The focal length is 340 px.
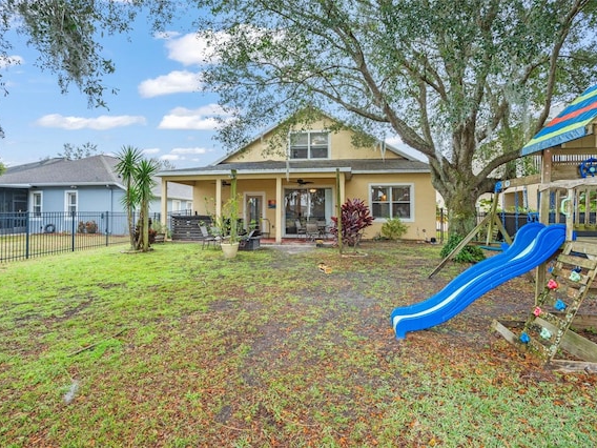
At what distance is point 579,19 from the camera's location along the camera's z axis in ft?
24.4

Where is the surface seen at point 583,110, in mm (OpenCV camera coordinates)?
(3069, -1218, 3714)

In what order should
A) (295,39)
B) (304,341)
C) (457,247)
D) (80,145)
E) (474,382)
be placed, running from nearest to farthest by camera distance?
(474,382)
(304,341)
(457,247)
(295,39)
(80,145)

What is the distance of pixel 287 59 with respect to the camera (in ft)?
27.4

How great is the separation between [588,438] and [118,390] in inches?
129

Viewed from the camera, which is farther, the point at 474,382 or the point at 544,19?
the point at 544,19

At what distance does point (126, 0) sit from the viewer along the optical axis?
451cm

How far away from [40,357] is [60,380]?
0.63m

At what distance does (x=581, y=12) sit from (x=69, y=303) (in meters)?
10.8

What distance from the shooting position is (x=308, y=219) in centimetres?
1512

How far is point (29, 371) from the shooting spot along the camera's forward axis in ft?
9.46

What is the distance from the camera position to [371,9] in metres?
7.35

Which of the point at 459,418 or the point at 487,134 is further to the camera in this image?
the point at 487,134

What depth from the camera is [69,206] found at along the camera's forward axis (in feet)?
57.5

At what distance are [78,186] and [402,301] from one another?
59.4ft

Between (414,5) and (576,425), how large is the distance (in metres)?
5.66

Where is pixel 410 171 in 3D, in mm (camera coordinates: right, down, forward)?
(4401, -2056, 13408)

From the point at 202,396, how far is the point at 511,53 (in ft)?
20.5

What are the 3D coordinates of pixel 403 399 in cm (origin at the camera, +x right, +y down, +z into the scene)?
(79, 132, 257)

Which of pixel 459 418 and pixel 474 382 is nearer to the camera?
pixel 459 418

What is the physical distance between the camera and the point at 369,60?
8524 millimetres

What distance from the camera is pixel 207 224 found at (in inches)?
530

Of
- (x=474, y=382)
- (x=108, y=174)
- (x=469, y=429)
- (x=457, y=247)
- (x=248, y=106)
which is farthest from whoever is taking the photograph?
(x=108, y=174)
